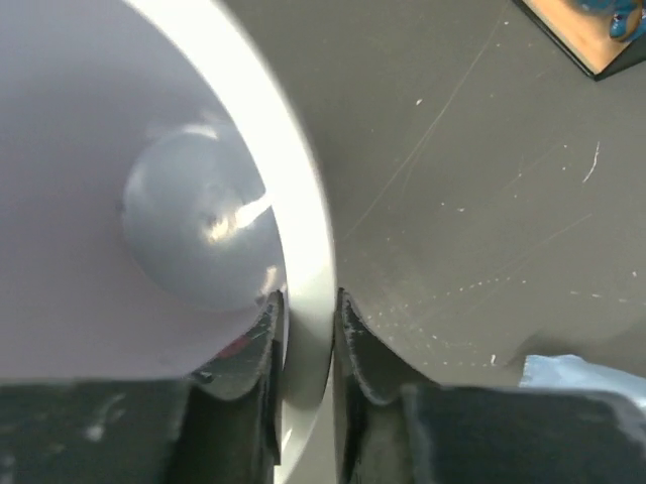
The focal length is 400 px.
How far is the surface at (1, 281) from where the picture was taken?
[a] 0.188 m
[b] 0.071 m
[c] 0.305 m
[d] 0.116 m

a

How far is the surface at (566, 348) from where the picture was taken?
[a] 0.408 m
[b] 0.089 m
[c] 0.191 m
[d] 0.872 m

a

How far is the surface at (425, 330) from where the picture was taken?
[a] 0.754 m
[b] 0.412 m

b

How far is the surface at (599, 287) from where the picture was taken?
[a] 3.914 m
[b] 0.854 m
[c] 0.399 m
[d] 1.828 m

c

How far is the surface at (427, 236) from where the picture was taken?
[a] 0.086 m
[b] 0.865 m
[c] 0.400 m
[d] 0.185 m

c

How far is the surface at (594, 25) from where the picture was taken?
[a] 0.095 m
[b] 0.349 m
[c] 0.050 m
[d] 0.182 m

b

